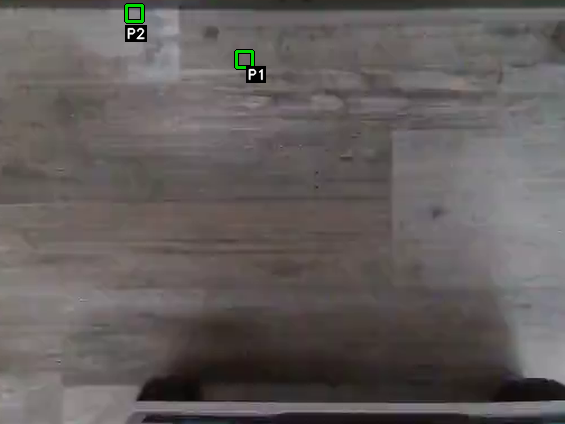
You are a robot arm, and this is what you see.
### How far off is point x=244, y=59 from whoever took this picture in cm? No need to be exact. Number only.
79

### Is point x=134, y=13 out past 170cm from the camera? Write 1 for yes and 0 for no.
0

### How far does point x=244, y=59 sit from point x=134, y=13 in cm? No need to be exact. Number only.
14

